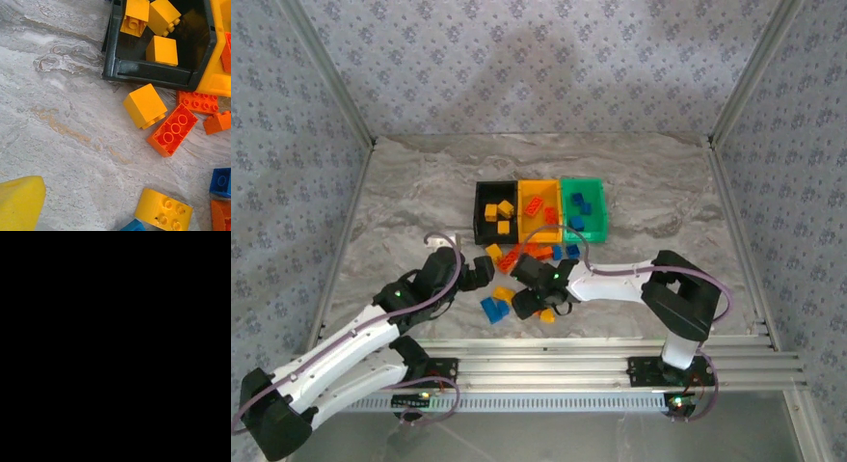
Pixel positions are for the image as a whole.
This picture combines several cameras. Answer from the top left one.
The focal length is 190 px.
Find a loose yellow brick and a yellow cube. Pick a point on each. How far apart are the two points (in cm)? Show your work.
Loose yellow brick: at (163, 209), depth ≈ 19.7 cm
Yellow cube: at (144, 105), depth ≈ 21.2 cm
Difference across the image ≈ 11.2 cm
Depth difference = 21.2 - 19.7 = 1.5 cm
Total distance = sqrt(difference across the image^2 + depth difference^2) = sqrt(11.2^2 + 1.5^2) = 11.3 cm
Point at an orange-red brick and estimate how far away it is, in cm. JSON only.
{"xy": [172, 130], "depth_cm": 22.6}
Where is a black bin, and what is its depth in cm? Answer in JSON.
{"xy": [148, 72], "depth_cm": 22.0}
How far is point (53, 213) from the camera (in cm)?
18.2
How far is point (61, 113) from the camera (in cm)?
21.2
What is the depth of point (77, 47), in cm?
24.2
